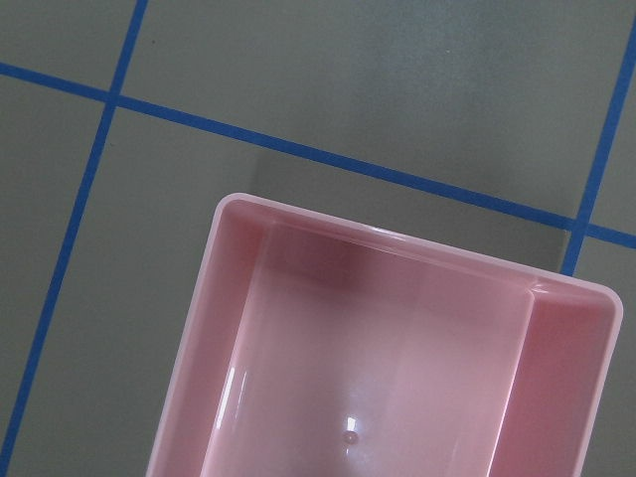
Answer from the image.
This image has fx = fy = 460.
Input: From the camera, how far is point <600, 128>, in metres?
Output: Around 0.363 m.
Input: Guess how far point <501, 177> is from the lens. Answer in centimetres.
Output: Estimated at 36.9 cm.
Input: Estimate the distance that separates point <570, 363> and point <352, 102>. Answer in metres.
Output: 0.250 m
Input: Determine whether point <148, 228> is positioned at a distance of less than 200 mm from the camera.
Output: No
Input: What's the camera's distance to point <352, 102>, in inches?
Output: Estimated at 15.0 in.
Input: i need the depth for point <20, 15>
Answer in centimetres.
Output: Depth: 41.0 cm.
